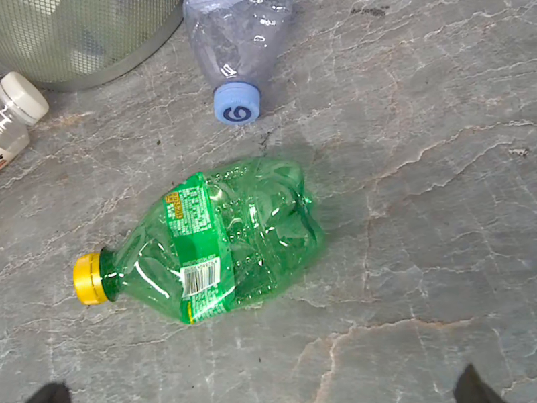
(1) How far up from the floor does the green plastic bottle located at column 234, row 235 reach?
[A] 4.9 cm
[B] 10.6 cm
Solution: A
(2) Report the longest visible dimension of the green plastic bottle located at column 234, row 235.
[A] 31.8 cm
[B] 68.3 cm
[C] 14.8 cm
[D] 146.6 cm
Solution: C
